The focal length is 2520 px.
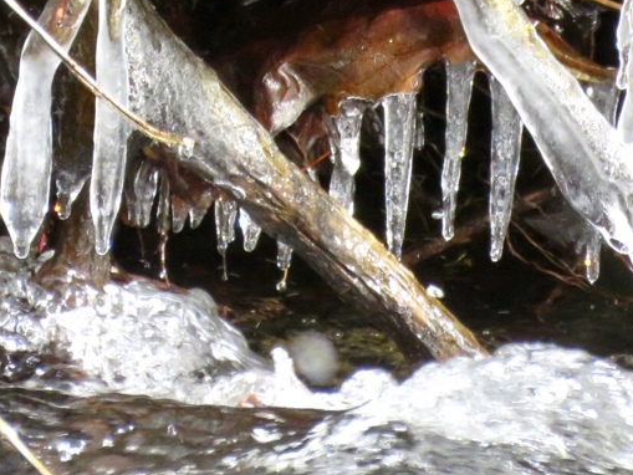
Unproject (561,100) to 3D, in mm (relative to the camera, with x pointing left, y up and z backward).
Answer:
(-491, 276, -5071)

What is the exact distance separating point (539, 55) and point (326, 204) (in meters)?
0.91

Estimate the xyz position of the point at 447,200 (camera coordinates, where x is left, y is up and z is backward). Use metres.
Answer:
(-0.34, 0.09, -6.52)

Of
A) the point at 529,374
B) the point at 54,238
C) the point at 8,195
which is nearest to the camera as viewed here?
the point at 8,195

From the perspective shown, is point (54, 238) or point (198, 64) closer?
point (198, 64)

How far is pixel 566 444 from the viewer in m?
5.36

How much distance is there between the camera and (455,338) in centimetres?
614

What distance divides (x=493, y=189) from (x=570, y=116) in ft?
4.28

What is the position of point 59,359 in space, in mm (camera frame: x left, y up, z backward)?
(649, -309, -6339)

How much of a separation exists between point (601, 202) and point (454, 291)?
3445mm

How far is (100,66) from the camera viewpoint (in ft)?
16.6

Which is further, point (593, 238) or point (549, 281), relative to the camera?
point (549, 281)

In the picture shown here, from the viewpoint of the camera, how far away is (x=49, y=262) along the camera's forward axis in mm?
6497

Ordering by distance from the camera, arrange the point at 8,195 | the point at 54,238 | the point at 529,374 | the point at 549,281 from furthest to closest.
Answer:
the point at 549,281 > the point at 54,238 > the point at 529,374 > the point at 8,195

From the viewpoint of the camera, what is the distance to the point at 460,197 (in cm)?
910

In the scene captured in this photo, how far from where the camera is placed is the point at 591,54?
7.69m

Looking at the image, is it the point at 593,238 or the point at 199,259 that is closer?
the point at 593,238

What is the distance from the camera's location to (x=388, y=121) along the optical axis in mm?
6411

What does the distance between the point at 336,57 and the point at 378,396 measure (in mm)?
1020

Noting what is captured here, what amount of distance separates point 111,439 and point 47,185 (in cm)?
57

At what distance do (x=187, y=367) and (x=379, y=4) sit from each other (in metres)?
1.13

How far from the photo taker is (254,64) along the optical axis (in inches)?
253

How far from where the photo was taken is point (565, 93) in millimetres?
5067
